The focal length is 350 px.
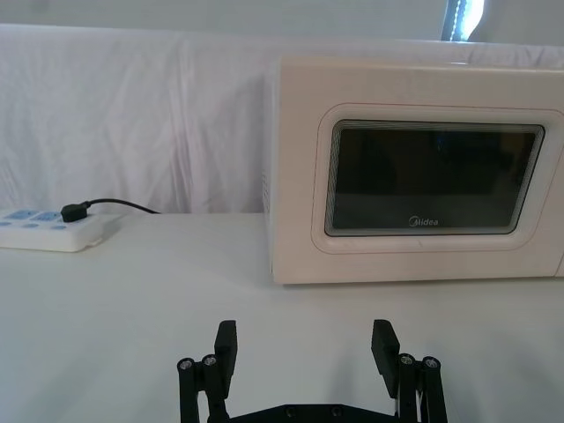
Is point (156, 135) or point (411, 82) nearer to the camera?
point (411, 82)

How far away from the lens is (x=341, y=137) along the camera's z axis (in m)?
0.342

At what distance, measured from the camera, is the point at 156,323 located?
35.3cm

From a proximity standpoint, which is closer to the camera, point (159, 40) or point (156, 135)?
point (159, 40)

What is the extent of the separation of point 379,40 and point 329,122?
0.398 metres

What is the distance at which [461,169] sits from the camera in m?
0.371

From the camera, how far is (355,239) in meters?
0.388

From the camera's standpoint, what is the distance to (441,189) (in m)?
0.379

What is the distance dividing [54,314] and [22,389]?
0.099 m

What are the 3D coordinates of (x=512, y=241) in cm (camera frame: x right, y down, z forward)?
(26.8, 3.6, 40.9)

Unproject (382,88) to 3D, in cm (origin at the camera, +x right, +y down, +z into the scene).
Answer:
(9.0, -11.3, 32.2)

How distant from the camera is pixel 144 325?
1.147 feet

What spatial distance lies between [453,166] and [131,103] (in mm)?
535

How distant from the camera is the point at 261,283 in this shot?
428 millimetres

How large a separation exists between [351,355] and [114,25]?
33.84 inches

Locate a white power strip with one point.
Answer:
(48,229)

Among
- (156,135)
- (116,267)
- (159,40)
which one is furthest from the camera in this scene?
(156,135)

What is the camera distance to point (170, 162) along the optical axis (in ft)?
2.181
